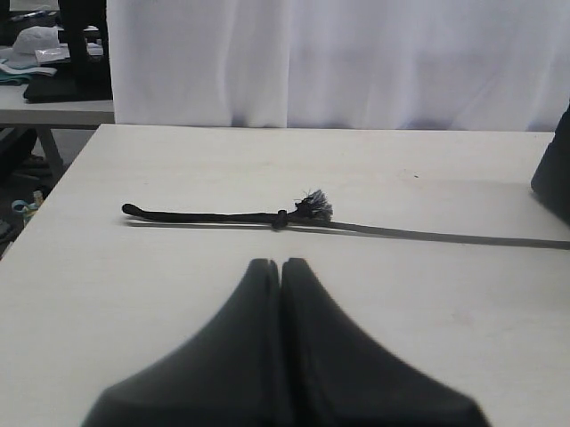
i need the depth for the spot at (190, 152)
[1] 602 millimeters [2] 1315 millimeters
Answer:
[1] 602 millimeters
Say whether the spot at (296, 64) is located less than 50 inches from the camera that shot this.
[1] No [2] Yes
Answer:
[2] Yes
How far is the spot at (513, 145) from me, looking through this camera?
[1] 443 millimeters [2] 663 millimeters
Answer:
[2] 663 millimeters
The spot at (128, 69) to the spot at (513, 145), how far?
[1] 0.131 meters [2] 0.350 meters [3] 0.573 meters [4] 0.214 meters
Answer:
[3] 0.573 meters
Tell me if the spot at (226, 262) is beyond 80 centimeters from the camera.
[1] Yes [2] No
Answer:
[2] No
